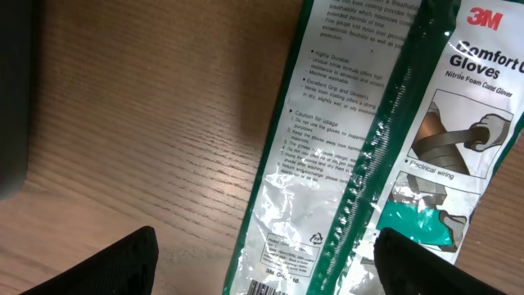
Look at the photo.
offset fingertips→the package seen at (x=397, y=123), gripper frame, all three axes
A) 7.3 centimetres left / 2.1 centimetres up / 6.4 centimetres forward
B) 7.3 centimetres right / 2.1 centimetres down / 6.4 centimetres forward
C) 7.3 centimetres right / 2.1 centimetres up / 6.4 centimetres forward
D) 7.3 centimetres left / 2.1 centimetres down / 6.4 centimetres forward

C

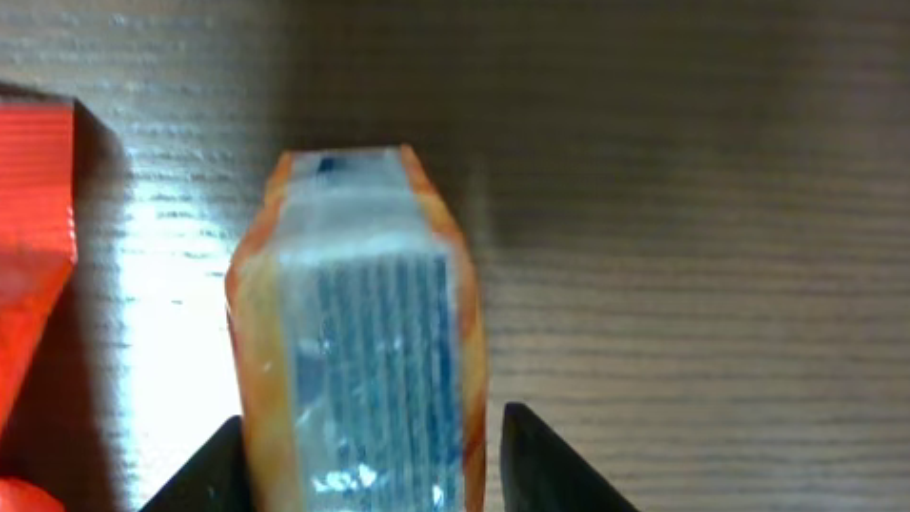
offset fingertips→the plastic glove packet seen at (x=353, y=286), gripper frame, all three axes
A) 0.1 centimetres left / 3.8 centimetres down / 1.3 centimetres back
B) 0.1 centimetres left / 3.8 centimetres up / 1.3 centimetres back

B

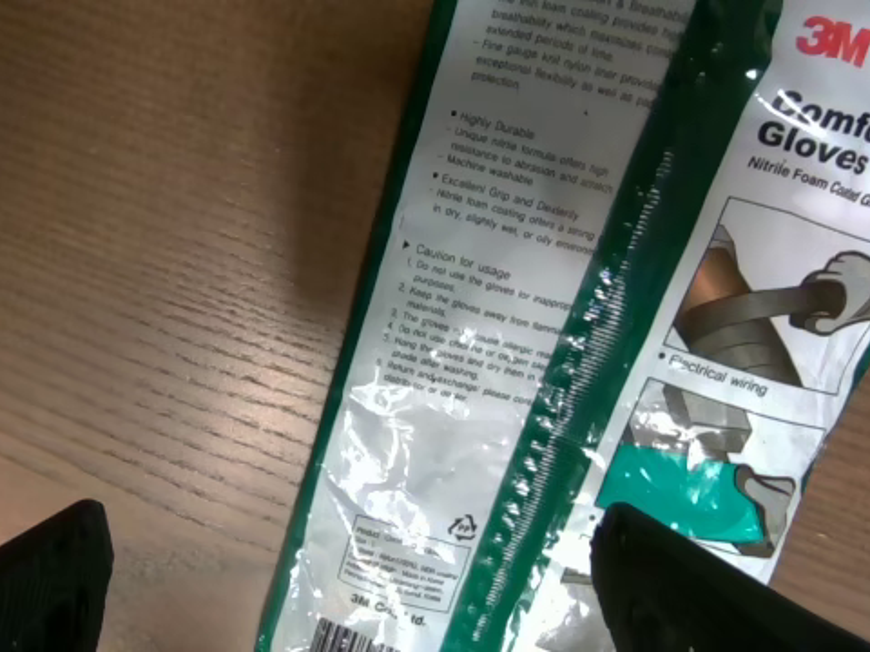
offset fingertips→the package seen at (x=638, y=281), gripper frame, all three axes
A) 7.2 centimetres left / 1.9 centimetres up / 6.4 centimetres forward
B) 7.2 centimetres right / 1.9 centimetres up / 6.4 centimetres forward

B

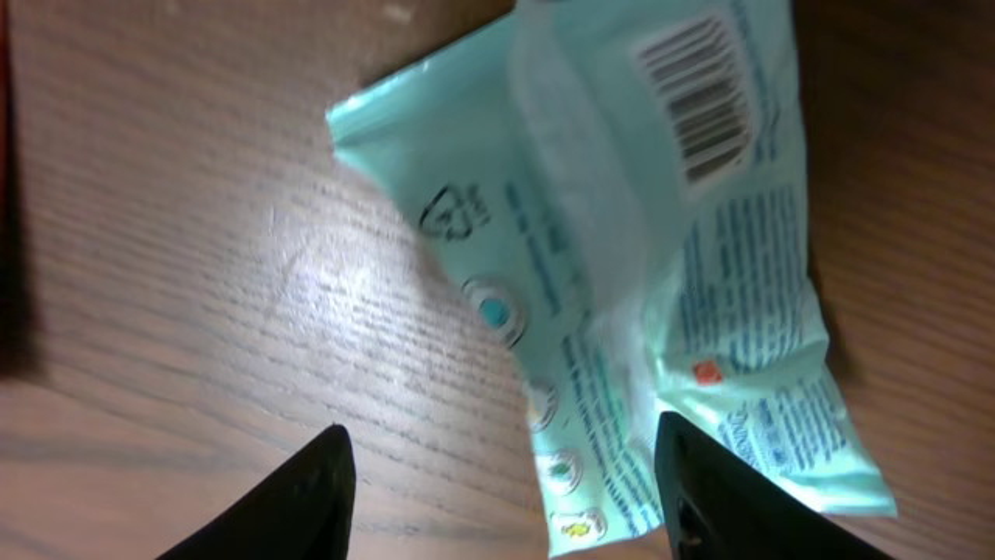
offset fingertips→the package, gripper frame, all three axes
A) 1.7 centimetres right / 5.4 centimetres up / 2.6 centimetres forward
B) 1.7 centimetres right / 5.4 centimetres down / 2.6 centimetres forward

A

